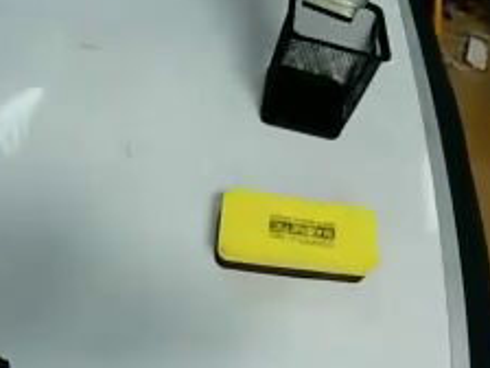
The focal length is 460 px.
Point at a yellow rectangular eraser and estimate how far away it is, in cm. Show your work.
Pixel: (267, 233)
Edges: (220, 225), (376, 248)
Apparent size = √((376 − 220)² + (248 − 225)²) = 158 px
Physical size ≈ 10.8 cm
Distance = focal length × physical size / apparent size = 460 × 10.8 / 158 = 31.4 cm
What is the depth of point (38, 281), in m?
0.264
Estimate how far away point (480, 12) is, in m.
2.402
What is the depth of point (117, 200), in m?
0.313
